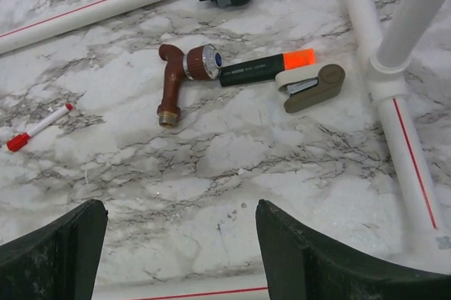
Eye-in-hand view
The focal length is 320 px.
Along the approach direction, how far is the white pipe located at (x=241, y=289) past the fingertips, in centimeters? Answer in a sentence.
The white pipe located at (x=241, y=289) lies ahead of the gripper tips, along the gripper axis, by 2.5 centimeters.
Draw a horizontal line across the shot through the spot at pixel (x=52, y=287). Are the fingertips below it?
No.
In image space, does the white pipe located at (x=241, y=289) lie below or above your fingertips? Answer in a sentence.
In the image, the white pipe located at (x=241, y=289) is below the fingertips.
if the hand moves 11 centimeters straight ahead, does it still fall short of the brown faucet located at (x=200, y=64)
yes
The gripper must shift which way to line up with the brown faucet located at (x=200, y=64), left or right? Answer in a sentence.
The brown faucet located at (x=200, y=64) lies to the gripper's right.
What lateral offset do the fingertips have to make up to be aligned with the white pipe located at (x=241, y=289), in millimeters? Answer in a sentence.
The arm's lateral step to align the jaws with the white pipe located at (x=241, y=289) is 52 millimeters right.
